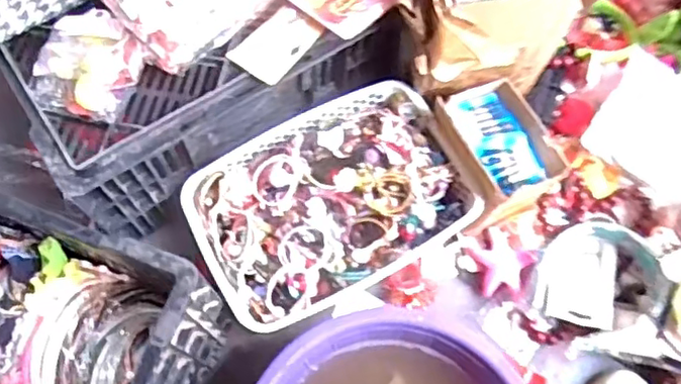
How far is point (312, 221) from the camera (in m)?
0.663
